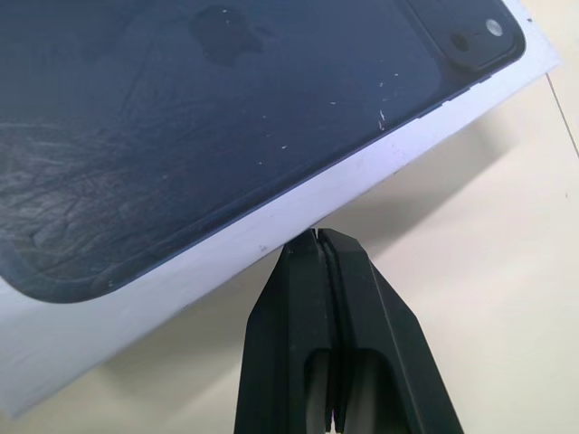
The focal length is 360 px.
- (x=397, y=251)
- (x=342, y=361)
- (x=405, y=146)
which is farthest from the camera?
(x=397, y=251)

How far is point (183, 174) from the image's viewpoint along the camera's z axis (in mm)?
83

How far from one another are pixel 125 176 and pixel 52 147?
1.6 cm

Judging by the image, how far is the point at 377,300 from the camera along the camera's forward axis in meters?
0.068

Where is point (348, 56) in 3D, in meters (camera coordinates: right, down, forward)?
(0.019, -0.047, 0.105)

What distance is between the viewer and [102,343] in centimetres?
6.8

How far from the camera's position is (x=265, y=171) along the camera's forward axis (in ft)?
0.284

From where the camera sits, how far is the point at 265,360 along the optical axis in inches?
2.34

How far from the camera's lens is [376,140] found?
9.7 centimetres

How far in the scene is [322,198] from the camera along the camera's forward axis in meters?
0.086

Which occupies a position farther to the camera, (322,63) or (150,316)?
(322,63)

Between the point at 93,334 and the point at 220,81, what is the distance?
64mm

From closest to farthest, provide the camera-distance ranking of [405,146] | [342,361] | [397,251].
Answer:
[342,361] → [405,146] → [397,251]

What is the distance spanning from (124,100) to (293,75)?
0.044 m

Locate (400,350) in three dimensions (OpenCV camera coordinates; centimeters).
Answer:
(2.0, 2.3, 6.1)

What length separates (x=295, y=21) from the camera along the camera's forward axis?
99 mm

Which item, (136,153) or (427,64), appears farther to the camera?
(427,64)

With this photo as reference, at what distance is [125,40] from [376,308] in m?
0.082

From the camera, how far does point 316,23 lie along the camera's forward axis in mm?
102

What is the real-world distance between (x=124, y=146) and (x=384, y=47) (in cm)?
8.3

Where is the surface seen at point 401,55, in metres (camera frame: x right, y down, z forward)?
(0.037, -0.051, 0.111)

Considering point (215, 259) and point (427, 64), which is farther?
point (427, 64)
